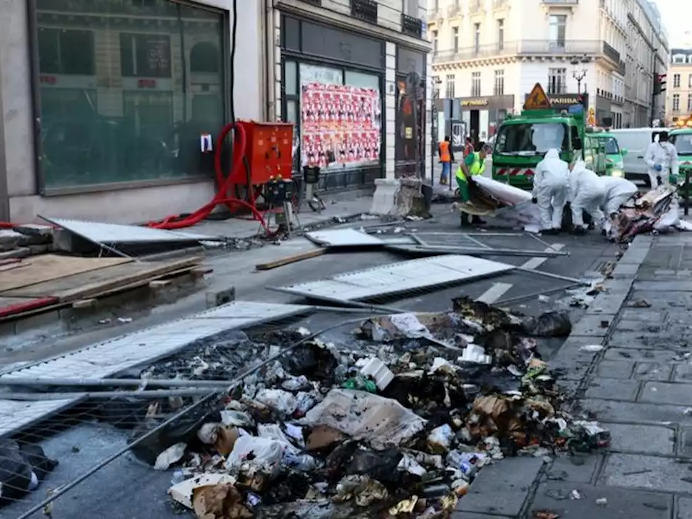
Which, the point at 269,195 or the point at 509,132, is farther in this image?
the point at 509,132

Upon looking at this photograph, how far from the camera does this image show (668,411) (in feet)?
17.2

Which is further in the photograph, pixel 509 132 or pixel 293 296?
pixel 509 132

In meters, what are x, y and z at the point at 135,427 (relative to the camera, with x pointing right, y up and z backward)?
(-1.23, -0.98, -5.25)

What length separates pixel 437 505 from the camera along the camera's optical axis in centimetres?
413

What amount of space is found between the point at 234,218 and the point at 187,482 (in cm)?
1304

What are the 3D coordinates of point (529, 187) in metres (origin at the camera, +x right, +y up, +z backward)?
(3.96, 1.56, -19.02)

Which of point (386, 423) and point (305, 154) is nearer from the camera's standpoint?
point (386, 423)

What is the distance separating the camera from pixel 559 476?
4280 mm

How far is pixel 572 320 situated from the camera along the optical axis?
8507 mm

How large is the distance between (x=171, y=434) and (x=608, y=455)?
2366 mm

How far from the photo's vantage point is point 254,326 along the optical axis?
24.4ft

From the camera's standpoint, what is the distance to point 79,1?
1400cm

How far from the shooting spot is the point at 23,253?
35.9 feet

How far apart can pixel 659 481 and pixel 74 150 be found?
11.7m

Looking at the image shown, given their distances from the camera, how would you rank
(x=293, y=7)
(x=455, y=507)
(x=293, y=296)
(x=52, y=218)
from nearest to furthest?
(x=455, y=507) < (x=293, y=296) < (x=52, y=218) < (x=293, y=7)

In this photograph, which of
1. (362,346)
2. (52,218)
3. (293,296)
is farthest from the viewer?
(52,218)

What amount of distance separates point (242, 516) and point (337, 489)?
0.47 m

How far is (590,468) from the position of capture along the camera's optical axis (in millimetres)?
4373

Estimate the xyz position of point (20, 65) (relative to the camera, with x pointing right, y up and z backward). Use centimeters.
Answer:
(-460, 275, -1278)

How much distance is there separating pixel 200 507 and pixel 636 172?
28491mm

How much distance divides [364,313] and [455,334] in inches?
52.5

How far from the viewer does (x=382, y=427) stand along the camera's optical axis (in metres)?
4.98
